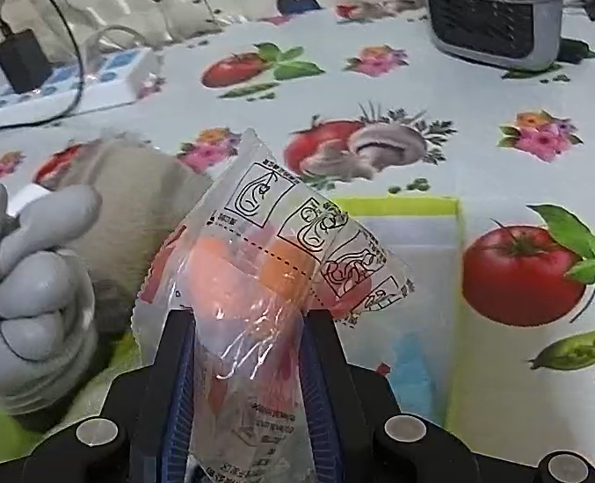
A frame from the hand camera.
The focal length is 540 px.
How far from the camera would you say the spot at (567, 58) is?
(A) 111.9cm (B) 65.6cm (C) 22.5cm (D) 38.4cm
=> (D) 38.4cm
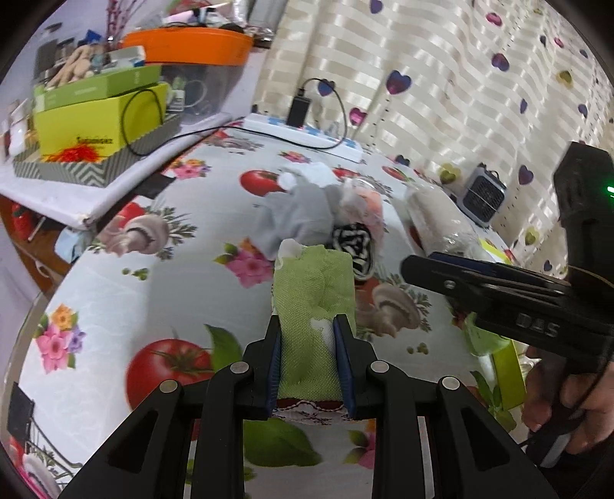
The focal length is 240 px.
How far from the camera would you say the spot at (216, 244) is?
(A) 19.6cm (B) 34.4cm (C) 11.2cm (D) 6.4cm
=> (A) 19.6cm
